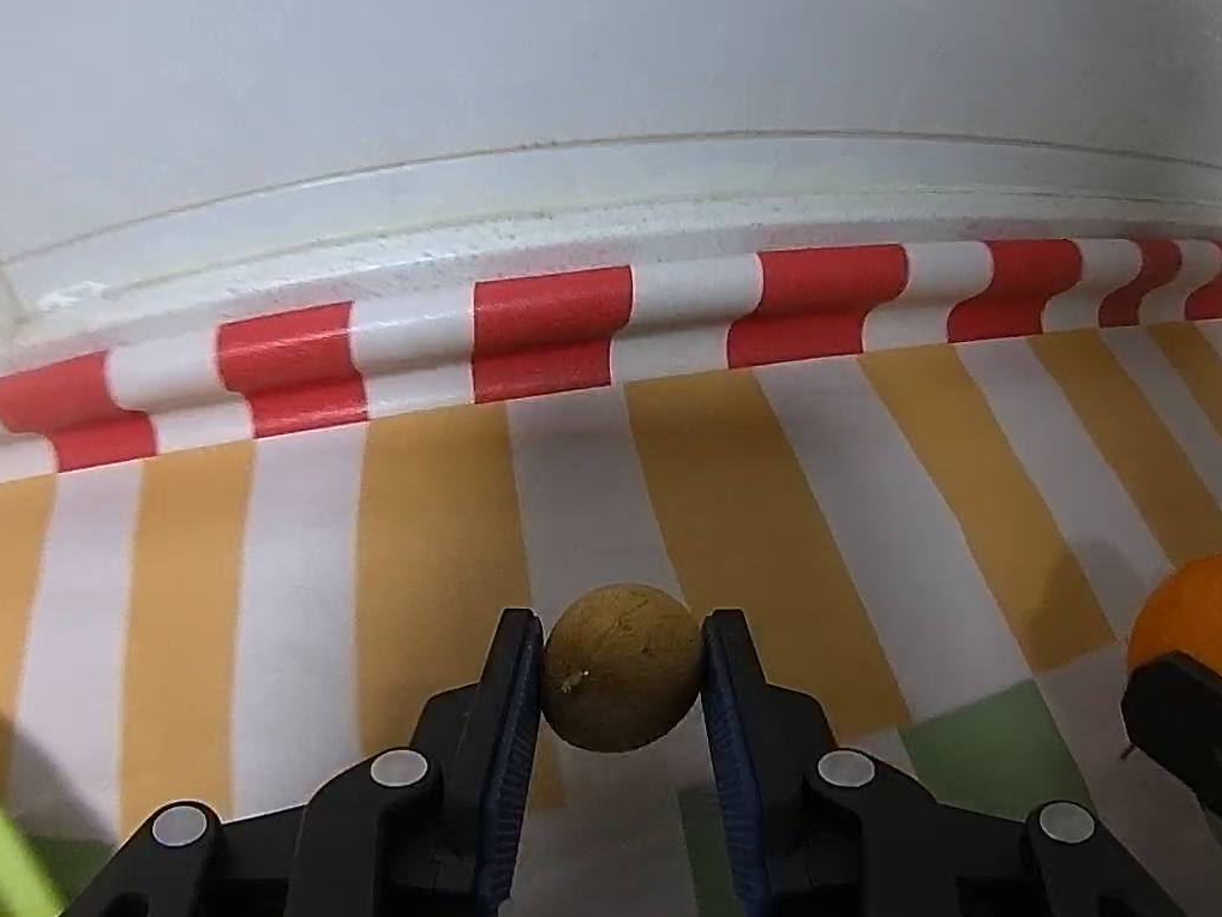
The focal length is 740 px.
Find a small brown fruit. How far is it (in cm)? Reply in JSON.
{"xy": [624, 682], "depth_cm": 10.6}
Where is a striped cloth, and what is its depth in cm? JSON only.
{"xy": [870, 493], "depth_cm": 17.9}
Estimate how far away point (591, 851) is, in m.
0.120
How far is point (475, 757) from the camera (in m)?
0.081
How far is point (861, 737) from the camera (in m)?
0.136
